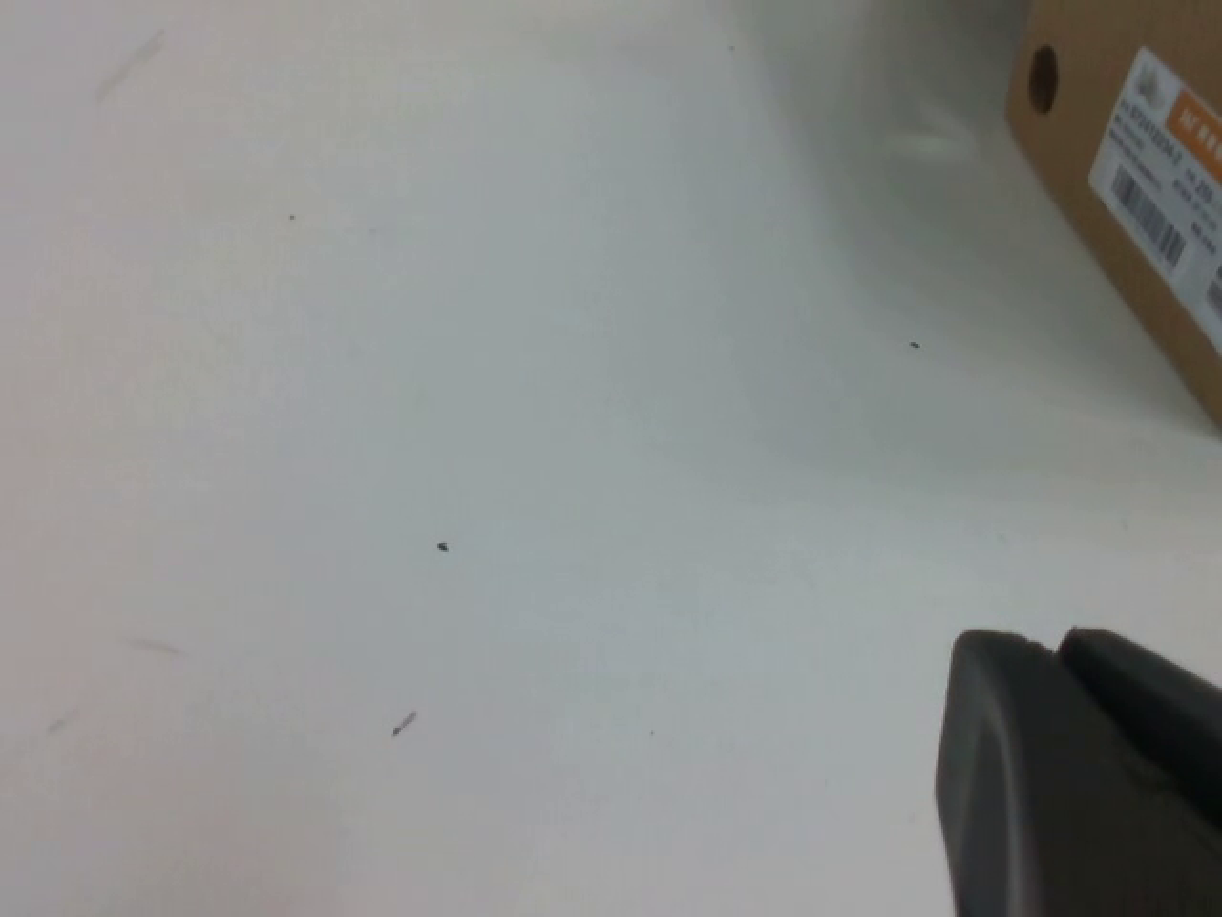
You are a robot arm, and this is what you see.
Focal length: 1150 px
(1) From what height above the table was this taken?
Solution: The camera is at 20.6 centimeters.
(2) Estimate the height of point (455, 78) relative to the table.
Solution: It's 0.0 centimeters up.
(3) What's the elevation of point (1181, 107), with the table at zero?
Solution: It's 6.2 centimeters up.
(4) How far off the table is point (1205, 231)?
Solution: Its height is 4.1 centimeters.
